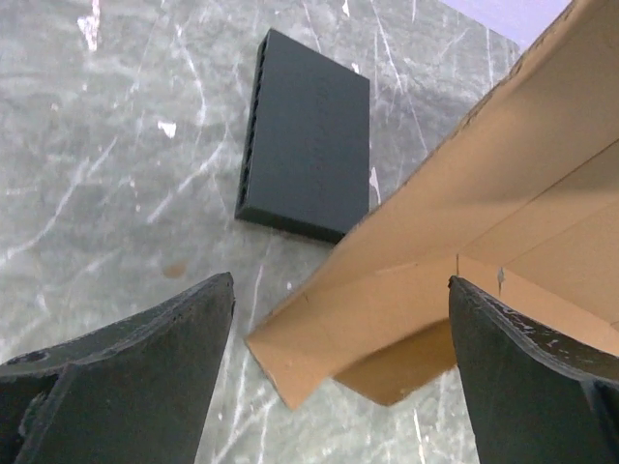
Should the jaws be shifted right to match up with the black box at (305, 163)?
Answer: no
